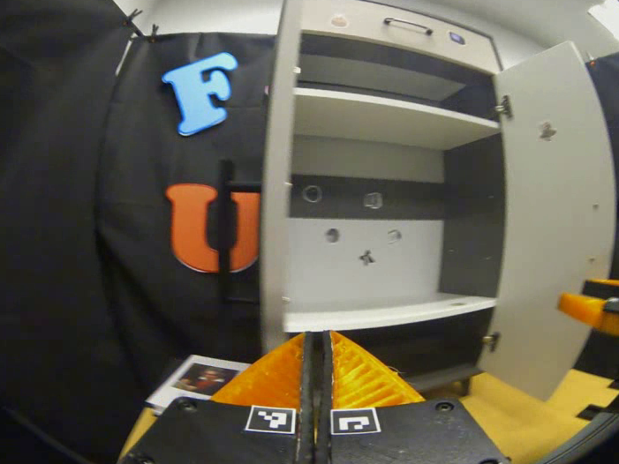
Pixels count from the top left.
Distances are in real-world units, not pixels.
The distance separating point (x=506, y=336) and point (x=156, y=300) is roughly 83.9 cm.
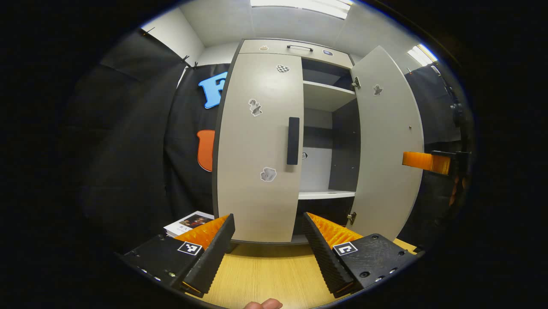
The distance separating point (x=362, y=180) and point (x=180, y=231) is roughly 72.9 cm.
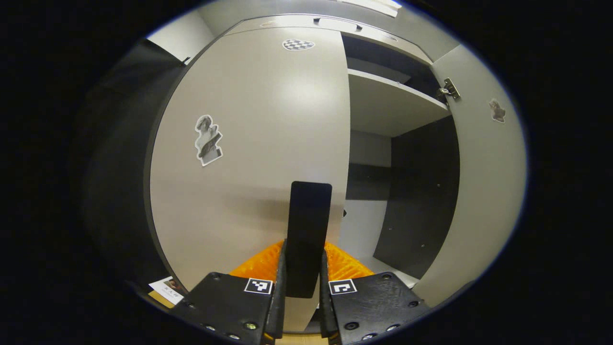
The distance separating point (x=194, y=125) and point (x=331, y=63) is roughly 17.8 cm.
